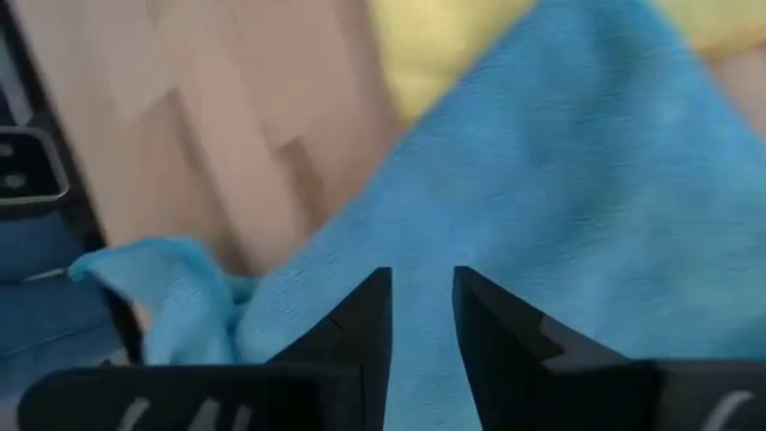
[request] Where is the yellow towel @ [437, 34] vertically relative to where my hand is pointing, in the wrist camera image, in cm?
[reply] Target offset 7.0cm up.
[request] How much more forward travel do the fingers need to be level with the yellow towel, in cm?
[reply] 7.4cm from the fingertips.
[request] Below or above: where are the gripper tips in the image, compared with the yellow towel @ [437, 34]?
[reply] In the image, the gripper tips are below the yellow towel @ [437, 34].
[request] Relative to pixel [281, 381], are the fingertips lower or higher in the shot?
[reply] The fingertips are higher in the shot.
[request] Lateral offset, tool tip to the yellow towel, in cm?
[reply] Approximately 0.9cm to the right.
